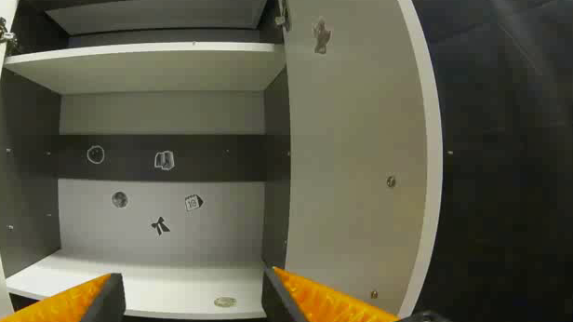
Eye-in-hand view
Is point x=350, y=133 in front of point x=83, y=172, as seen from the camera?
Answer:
Yes
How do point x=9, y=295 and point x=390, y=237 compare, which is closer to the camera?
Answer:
point x=390, y=237
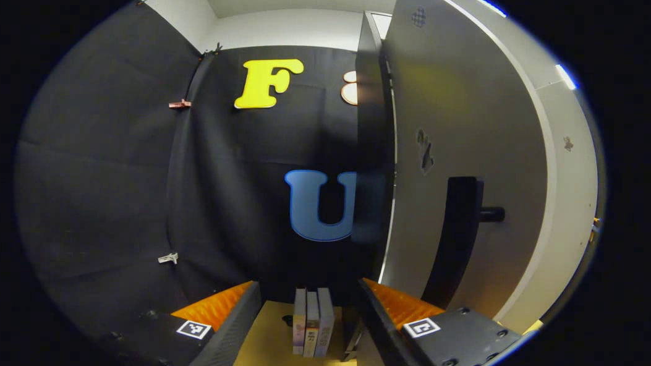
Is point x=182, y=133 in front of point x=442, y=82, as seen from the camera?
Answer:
No
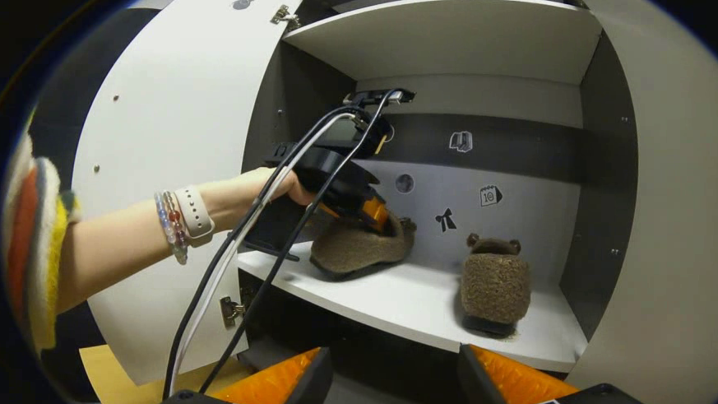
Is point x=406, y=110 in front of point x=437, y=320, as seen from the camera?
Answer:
No
